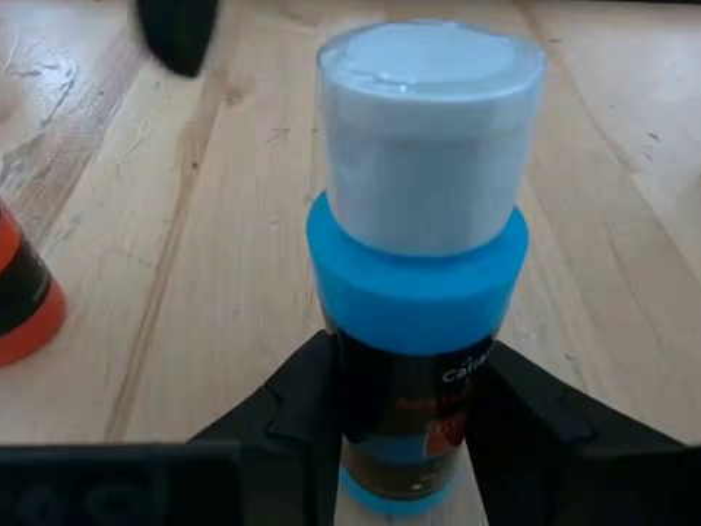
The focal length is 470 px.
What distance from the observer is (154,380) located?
0.440 feet

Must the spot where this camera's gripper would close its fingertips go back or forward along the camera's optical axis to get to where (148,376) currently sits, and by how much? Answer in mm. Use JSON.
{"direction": "forward", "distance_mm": 26}

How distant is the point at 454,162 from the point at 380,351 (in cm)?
2.9

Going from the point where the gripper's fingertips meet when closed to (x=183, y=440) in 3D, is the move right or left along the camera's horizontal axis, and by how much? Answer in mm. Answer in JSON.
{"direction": "left", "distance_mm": 55}

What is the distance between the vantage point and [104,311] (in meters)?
0.15

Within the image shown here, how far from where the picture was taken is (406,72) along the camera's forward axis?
0.05 metres

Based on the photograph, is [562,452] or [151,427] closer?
[562,452]

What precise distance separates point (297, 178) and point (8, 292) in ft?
0.36

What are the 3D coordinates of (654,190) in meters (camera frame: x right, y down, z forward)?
(0.131, -0.031, 0.203)

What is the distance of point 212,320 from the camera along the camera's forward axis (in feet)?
0.49

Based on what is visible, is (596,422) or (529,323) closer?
(596,422)

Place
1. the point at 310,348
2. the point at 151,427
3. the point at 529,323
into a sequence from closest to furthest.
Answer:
1. the point at 310,348
2. the point at 151,427
3. the point at 529,323

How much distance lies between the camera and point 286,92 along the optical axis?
0.800 ft

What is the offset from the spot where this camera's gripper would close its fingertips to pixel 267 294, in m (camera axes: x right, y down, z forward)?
(-0.038, -0.009, 0.048)

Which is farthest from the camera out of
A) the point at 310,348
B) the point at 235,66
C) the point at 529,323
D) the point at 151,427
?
the point at 235,66

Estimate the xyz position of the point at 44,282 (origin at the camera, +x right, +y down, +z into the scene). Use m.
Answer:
(-0.088, 0.006, 0.137)

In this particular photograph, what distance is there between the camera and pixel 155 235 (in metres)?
0.17

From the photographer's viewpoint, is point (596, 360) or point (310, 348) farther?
point (596, 360)

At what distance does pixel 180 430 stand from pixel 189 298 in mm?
44

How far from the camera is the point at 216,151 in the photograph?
0.21m

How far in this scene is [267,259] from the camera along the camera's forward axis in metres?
0.17

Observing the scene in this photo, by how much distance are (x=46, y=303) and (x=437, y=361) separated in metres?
0.12

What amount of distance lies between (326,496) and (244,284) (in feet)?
0.31

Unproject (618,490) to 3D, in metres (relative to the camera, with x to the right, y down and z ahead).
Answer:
(0.028, 0.024, 0.048)

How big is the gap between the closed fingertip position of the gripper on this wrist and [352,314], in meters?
0.05

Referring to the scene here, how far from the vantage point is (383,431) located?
0.08m

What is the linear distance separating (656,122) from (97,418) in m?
0.28
